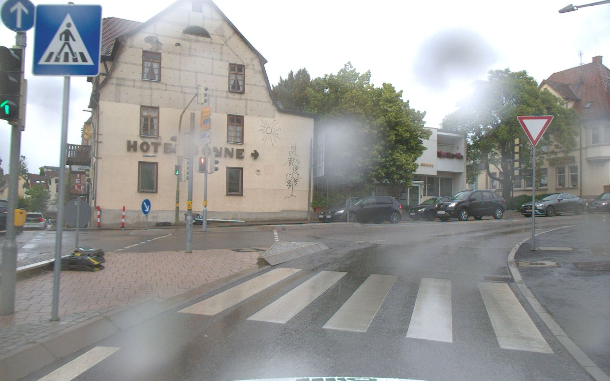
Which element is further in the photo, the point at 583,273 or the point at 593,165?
the point at 593,165

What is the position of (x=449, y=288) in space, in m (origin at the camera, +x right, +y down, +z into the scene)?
(2.24, 1.55, 8.25)

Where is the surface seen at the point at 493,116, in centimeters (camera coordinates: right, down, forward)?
(1707, -633, 4775)

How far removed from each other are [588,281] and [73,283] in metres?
7.99

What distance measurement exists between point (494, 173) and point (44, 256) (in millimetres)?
59958

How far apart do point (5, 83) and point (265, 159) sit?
26906 mm

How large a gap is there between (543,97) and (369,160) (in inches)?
766

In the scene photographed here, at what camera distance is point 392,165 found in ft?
117

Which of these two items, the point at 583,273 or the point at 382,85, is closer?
the point at 583,273

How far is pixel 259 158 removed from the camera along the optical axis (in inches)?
1254

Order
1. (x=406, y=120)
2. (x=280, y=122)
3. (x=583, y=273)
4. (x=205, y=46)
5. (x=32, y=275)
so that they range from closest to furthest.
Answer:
(x=32, y=275), (x=205, y=46), (x=583, y=273), (x=280, y=122), (x=406, y=120)

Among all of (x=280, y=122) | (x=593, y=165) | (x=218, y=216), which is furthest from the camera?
(x=593, y=165)

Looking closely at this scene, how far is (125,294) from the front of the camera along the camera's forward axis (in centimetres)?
730

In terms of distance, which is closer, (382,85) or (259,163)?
(259,163)

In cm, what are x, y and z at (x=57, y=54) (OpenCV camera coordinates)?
(-266, -133, 541)

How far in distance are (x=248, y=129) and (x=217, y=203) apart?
4.78 meters

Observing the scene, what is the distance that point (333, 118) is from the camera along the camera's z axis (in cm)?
3476

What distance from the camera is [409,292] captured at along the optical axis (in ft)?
25.5

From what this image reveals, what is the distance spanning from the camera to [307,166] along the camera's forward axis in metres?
33.2

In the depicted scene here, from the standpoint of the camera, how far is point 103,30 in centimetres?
545

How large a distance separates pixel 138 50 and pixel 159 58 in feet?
0.83

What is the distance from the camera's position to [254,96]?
31.9 meters

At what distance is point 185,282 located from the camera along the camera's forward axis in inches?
332
